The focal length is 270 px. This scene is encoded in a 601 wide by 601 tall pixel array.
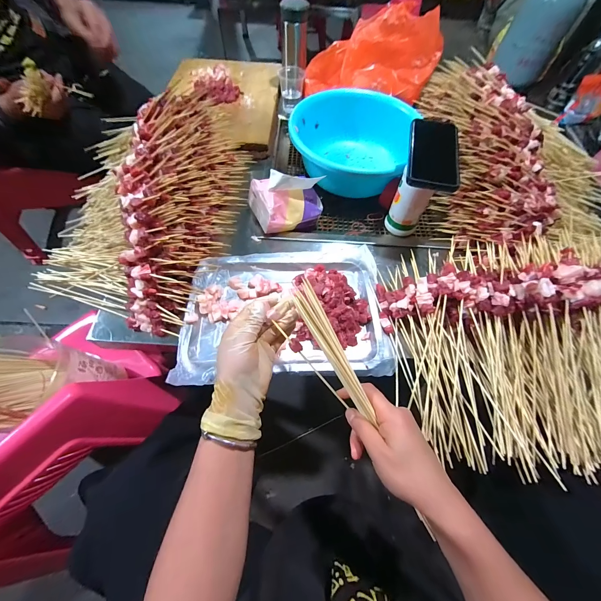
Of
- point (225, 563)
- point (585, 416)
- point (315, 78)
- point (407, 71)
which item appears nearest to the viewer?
point (225, 563)

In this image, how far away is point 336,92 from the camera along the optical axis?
59.7 cm

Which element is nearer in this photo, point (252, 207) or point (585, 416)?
point (585, 416)

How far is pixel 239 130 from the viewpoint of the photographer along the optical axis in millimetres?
656

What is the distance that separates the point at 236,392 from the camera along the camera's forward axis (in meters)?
0.286

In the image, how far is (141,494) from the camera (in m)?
0.293

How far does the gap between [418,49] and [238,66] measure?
49.6 cm

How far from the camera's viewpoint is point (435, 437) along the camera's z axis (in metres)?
0.380

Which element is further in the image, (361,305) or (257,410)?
(361,305)

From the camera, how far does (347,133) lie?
68.7 centimetres

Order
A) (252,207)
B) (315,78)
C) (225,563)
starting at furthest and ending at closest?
1. (315,78)
2. (252,207)
3. (225,563)

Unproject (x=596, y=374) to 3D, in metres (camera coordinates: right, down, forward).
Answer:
(0.414, 0.104, 0.382)

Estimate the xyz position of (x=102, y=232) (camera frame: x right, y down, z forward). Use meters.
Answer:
(-0.377, -0.130, 0.519)

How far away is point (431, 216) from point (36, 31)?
111.2 cm

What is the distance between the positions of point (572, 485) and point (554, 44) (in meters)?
2.462

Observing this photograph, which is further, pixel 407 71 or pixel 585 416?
pixel 407 71

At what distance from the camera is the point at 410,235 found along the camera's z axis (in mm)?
561

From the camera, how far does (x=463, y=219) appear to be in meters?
0.520

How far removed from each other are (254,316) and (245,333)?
0.024 metres

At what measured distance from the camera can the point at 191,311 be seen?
0.431 meters

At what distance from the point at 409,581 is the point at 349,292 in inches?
16.05

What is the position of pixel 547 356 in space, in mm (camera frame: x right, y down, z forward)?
(351, 80, 388)

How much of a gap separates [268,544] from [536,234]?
604 millimetres
